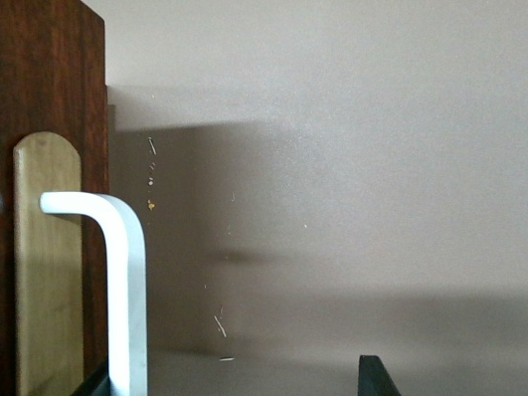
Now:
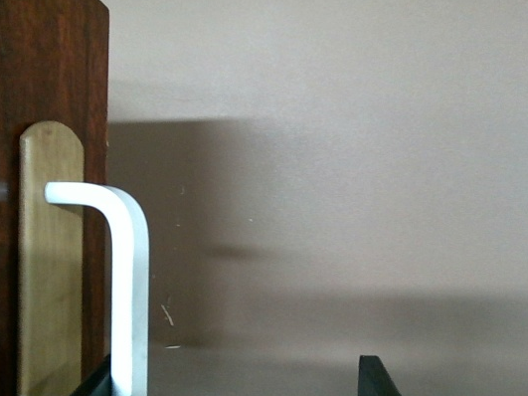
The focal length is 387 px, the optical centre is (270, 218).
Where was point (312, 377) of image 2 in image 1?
hidden
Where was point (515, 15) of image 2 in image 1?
out of view
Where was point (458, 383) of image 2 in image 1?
out of view
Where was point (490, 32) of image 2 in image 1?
out of view
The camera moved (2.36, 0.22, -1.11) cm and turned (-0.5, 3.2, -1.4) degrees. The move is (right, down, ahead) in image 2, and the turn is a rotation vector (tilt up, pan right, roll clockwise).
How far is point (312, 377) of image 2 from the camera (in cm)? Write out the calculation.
Same point in image 1: hidden, so can't triangulate
Estimated depth ≈ 27.2 cm
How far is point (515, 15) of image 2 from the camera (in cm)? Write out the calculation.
Same point in image 1: out of view, so can't triangulate
Estimated depth ≈ 24.5 cm
